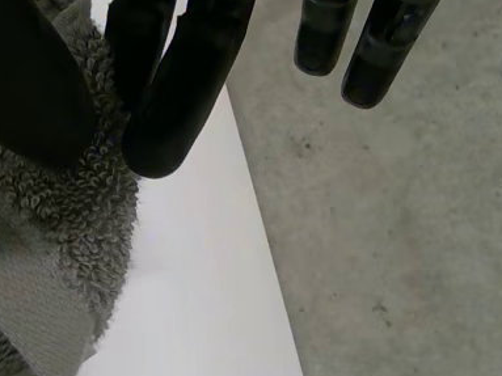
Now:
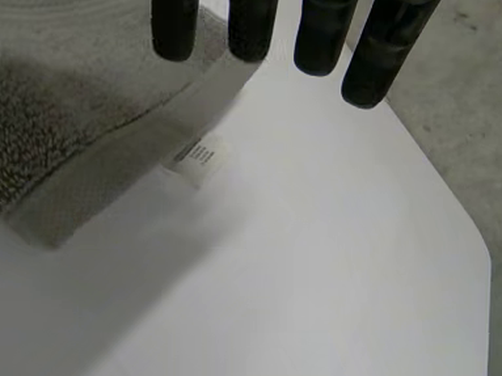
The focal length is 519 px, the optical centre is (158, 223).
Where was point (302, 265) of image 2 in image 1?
out of view
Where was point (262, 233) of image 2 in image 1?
out of view
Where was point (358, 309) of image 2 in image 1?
out of view
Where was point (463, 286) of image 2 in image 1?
out of view
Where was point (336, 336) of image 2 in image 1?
out of view
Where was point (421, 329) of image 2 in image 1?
out of view
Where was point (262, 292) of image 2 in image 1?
out of view
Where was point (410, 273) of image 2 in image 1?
out of view
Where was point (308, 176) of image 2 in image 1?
out of view
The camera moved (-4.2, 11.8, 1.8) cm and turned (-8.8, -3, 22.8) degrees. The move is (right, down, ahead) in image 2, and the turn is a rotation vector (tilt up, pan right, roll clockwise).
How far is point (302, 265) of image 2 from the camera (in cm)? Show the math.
Match in image 1: out of view, so can't triangulate
Depth ≈ 28.6 cm
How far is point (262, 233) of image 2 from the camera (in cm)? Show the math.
Match in image 1: out of view, so can't triangulate
Depth ≈ 27.5 cm
